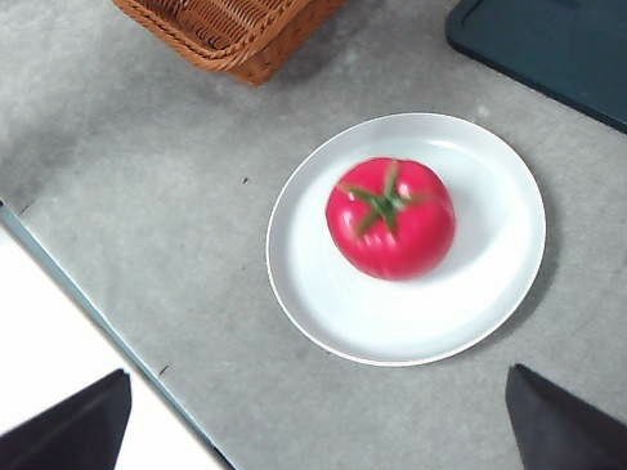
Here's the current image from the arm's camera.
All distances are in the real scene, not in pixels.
From pixel (452, 178) to pixel (177, 45) it is 9.4 inches.
Looking through the camera, pixel (177, 45) is about 18.3 inches away.
Measured point to point, pixel (201, 166) and pixel (443, 39) are 8.7 inches apart.
Comparing pixel (201, 166) and pixel (452, 178), the smaller distance from the camera belongs to pixel (452, 178).
The z-distance from the camera to pixel (345, 113) is 18.3 inches.
Pixel (357, 336) has a depth from the camera of 14.8 inches.
The estimated distance from pixel (345, 113) to pixel (357, 336) is 7.3 inches.
In camera coordinates, pixel (484, 139) has a depth of 15.7 inches.
